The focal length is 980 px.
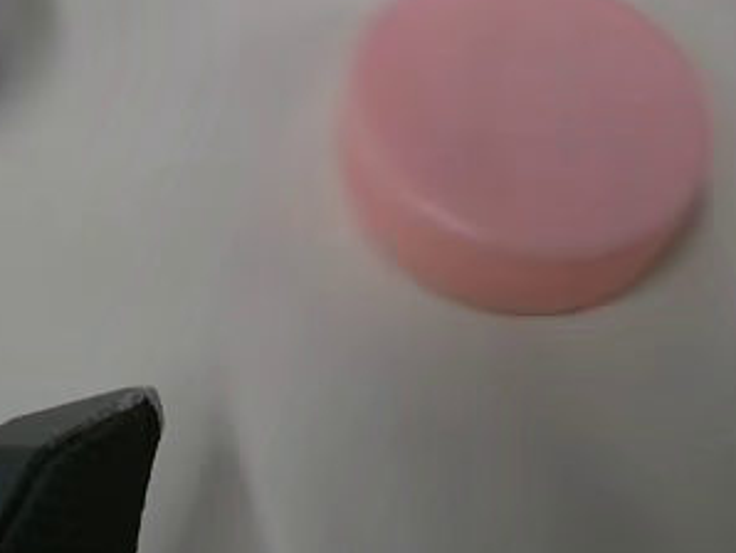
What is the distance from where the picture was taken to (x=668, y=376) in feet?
0.431

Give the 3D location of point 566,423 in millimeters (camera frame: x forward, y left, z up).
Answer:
(127, -27, -19)

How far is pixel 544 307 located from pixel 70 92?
8.0 centimetres

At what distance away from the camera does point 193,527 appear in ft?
0.384

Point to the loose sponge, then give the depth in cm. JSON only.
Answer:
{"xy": [529, 139], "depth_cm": 13.4}

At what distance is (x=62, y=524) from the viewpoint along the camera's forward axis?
74 millimetres

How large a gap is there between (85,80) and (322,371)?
0.205ft

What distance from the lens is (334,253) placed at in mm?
139

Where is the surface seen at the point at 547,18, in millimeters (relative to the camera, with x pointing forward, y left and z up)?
(144, -27, 38)

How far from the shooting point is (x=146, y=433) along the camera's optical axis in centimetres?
9.7

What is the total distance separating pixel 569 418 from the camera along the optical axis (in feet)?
0.418

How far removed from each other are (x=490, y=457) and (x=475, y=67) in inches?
2.17

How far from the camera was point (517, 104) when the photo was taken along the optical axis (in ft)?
0.449

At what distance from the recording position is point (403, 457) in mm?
124

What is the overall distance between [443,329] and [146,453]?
1.97 inches
